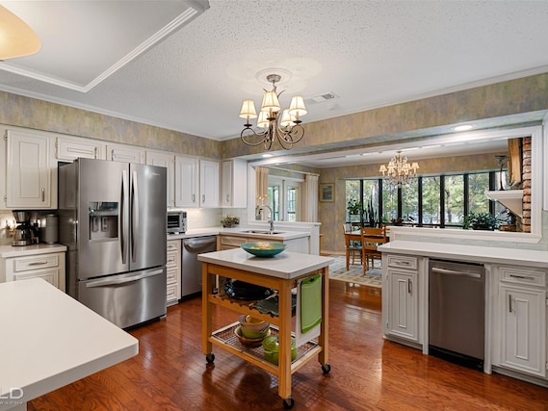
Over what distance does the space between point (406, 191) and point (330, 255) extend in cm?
236

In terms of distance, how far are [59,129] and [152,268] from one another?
5.92 ft

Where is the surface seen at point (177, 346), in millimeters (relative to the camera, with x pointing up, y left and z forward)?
(-1337, 911, 2769)

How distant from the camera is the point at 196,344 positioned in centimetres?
283

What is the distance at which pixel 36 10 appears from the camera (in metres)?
1.68

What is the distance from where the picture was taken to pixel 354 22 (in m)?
1.80

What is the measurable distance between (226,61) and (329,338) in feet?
8.88

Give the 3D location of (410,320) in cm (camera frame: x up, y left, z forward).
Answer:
(-105, -126, 275)

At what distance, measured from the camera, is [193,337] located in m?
2.97

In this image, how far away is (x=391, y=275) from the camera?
286 cm

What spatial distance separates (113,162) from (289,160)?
2.51 metres

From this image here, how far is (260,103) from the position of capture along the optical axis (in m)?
3.21

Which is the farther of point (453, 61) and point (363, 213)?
point (363, 213)

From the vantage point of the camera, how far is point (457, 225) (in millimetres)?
4749

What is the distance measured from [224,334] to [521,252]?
263 cm

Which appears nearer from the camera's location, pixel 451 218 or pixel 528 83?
pixel 528 83

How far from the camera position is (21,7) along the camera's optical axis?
1652mm

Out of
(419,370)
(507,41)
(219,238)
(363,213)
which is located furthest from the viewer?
(363,213)

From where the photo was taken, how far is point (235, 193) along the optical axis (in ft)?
16.3

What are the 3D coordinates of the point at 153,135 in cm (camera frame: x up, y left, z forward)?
(97, 166, 403)

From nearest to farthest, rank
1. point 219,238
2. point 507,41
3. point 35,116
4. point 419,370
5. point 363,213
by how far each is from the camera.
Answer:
point 507,41
point 419,370
point 35,116
point 219,238
point 363,213

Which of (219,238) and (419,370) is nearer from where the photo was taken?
(419,370)

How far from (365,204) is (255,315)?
19.8 feet
